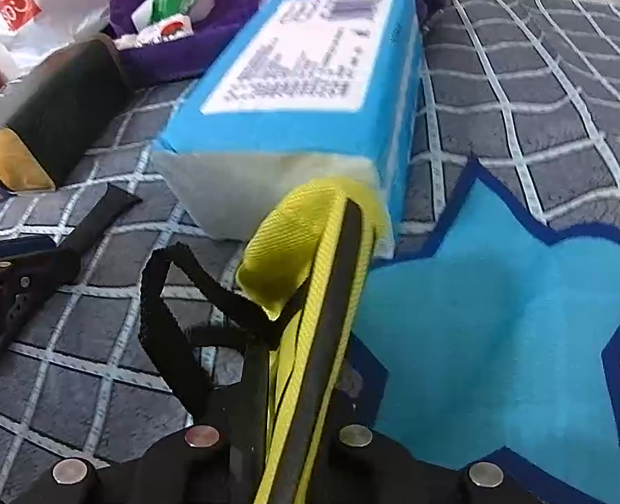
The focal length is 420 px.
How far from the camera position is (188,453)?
7.4 centimetres

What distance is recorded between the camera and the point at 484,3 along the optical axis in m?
0.29

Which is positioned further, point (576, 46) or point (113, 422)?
point (576, 46)

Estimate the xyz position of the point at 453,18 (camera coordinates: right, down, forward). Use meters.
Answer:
(0.117, -0.184, 0.285)

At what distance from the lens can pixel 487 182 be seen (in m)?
0.18

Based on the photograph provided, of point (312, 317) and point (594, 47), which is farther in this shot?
point (594, 47)

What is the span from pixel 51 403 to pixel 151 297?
3.90 inches

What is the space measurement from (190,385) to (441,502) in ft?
0.25

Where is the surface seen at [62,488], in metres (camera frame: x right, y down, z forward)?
(-0.044, 0.044, 0.058)

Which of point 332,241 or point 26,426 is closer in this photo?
point 332,241

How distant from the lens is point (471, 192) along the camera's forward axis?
0.18 m

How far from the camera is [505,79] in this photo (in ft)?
0.72

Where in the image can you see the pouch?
[304, 328]

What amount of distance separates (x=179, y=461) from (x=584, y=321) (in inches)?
5.26

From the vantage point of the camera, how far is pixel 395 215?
15.8cm

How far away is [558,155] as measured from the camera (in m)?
0.17

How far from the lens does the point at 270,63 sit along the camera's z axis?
0.17 metres

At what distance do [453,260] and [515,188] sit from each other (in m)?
0.05
